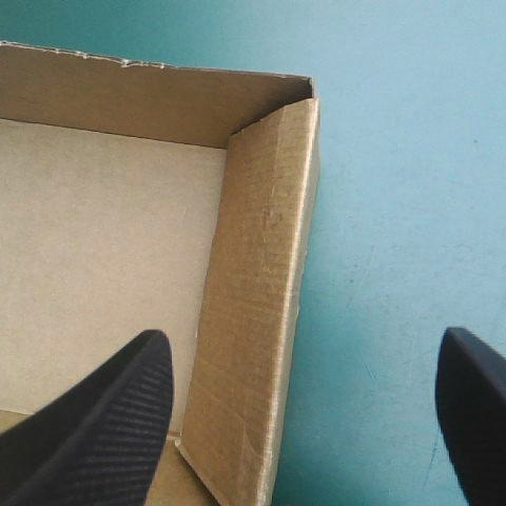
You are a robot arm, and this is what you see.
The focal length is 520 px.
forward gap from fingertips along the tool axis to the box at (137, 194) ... 21 cm.
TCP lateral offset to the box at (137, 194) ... 10 cm to the left.
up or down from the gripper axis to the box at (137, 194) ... Down.
